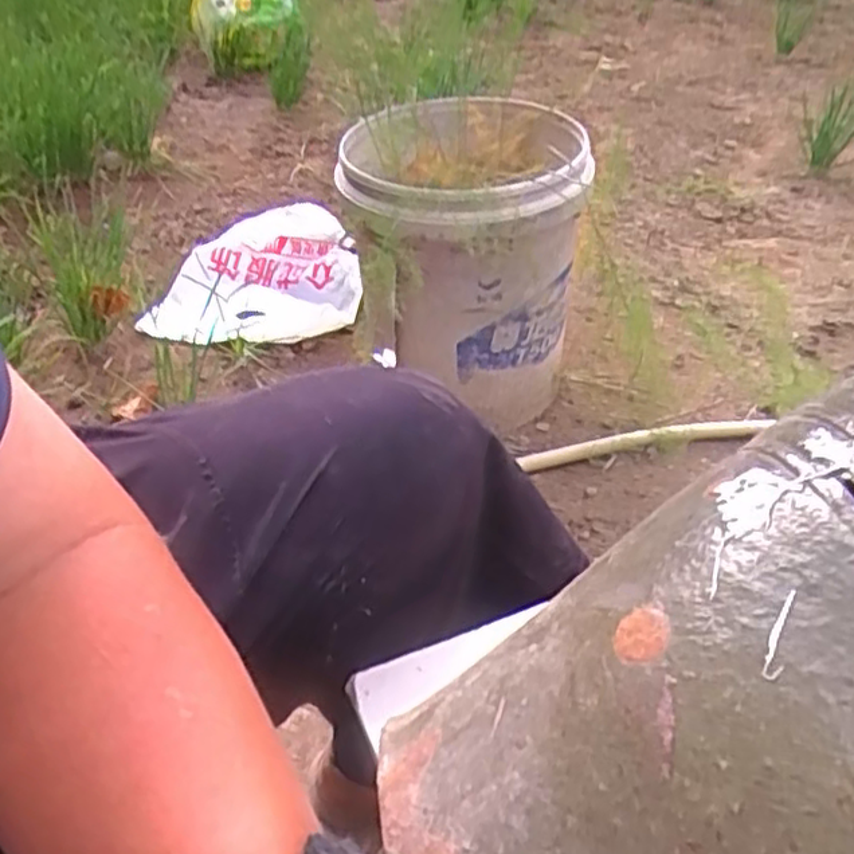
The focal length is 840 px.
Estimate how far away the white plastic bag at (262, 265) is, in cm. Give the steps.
Endpoints: (134, 327), (359, 263)
Real span ≈ 39.0 cm
Span in the image = √((359 − 134)² + (327 − 263)²) = 234 px
Distance = focal length × real span / span in the image = 840 × 39.0 / 234 = 140.0 cm
